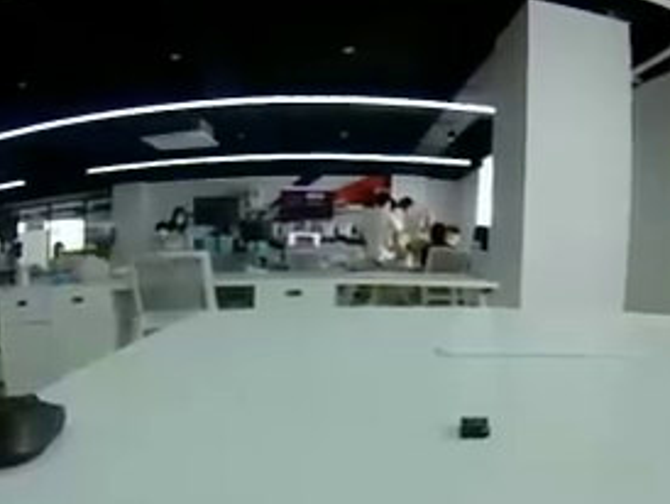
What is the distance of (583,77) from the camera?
2.896m

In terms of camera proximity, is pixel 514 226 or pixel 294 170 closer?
pixel 514 226

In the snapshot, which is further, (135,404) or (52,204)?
(52,204)

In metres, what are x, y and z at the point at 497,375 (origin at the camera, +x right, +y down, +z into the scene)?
(0.158, 0.119, 0.476)

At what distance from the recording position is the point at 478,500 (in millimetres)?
223

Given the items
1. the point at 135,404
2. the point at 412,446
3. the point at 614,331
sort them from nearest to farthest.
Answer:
the point at 412,446 → the point at 135,404 → the point at 614,331

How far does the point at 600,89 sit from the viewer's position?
289.4 centimetres

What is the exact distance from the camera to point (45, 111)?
4.802 m

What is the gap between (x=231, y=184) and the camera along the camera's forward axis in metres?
5.690

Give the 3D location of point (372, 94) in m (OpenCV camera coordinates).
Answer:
(0.305, -1.529, 4.859)

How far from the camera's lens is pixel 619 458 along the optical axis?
26.0 centimetres

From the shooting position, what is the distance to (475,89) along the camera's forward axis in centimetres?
401.6

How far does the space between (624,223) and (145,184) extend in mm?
4772

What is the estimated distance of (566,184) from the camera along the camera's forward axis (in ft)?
9.532

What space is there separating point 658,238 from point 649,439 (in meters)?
3.504

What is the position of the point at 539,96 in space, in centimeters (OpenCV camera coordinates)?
(117.8, -99.7, 291.1)

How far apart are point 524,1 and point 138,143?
13.864 ft

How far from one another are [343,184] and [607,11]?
3300 millimetres

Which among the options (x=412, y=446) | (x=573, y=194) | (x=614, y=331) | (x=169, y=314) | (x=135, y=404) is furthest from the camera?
(x=573, y=194)

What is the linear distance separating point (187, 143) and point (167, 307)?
339.0 cm

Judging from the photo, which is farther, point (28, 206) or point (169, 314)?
point (28, 206)

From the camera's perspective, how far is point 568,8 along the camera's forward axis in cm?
290.4

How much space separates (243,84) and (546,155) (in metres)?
3.064
